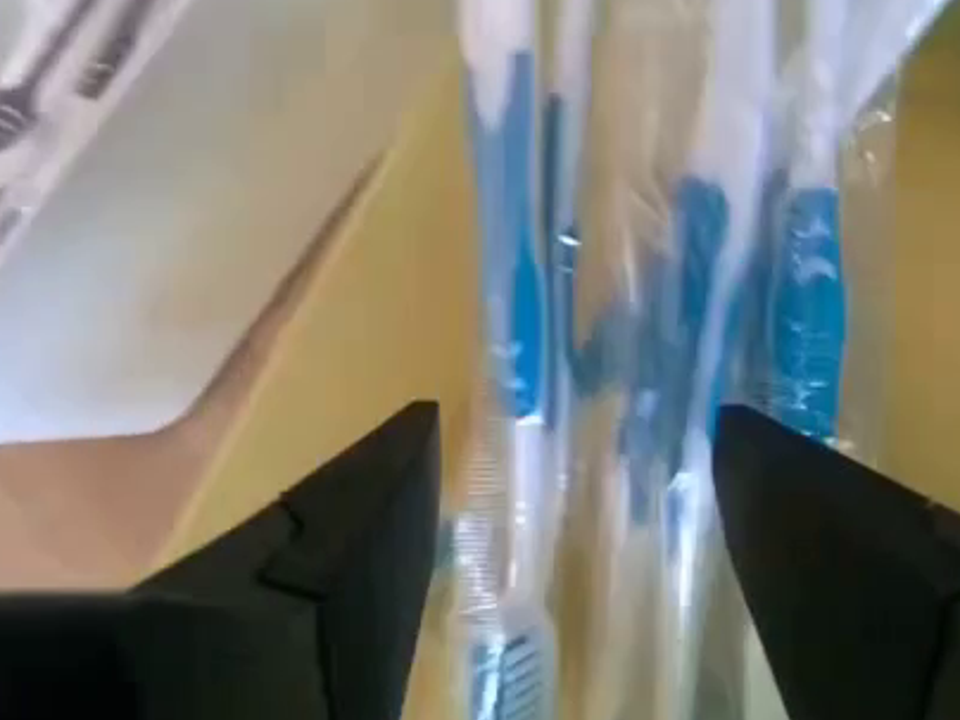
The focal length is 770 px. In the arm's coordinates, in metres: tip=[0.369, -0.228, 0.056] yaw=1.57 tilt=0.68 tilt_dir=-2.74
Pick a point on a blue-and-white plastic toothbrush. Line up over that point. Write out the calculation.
Blue-and-white plastic toothbrush: at (502, 533)
Where the gripper would land: (614, 452)
Offset right in the image ≈ -0.020 m
Offset up in the image ≈ -0.013 m
Image right, in the arm's axes = (cos(yaw), sin(yaw)) = (cos(1.57), sin(1.57)) = (0.001, 1.000)
Image up, in the arm's axes = (-sin(yaw), cos(yaw)) = (-1.000, 0.001)
Move = offset right × image right + offset up × image up = -0.020 × (0.001, 1.000) + (-0.013) × (-1.000, 0.001) = (0.013, -0.020) m
Target = tip + move = (0.369, -0.228) + (0.013, -0.020) = (0.382, -0.248) m
Length of the move = √(0.013² + (-0.020)²) = 0.024 m
Lined up before the move (within 0.02 m)? 0.024 ≥ 0.02, so no
